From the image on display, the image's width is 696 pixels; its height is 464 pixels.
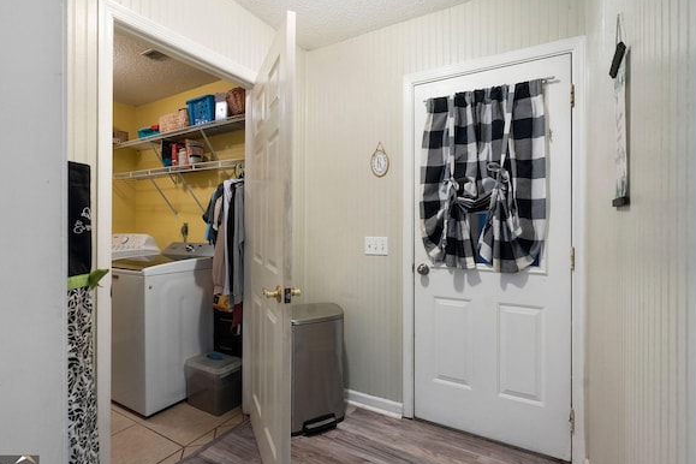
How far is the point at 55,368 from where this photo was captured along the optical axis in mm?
441

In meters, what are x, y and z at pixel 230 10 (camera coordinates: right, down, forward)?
(-0.71, -1.34, 1.95)

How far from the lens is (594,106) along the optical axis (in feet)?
4.70

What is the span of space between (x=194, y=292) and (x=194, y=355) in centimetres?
46

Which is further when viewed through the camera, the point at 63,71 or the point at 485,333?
the point at 485,333

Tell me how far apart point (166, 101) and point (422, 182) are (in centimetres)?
309

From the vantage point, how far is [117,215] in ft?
11.9

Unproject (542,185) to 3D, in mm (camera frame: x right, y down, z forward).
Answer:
(1045, -250, 1768)

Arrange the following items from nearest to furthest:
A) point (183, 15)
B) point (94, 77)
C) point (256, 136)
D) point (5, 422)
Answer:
point (5, 422) → point (94, 77) → point (183, 15) → point (256, 136)

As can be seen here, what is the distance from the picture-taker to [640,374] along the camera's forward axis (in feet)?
2.40

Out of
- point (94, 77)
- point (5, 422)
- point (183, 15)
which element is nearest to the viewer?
point (5, 422)

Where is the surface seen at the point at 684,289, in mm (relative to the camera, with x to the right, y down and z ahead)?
(496, 84, 490)

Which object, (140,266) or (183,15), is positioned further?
(140,266)

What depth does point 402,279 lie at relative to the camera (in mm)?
2183

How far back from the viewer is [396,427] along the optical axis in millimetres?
2086

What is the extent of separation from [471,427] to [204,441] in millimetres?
1583

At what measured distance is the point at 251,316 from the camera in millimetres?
2138

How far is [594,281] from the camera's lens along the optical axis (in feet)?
4.86

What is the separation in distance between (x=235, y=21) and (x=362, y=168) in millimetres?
1202

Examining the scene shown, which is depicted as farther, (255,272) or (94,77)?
(255,272)

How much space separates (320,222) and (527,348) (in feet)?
5.10

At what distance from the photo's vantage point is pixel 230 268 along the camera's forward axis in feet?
7.20

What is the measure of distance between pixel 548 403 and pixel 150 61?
374cm
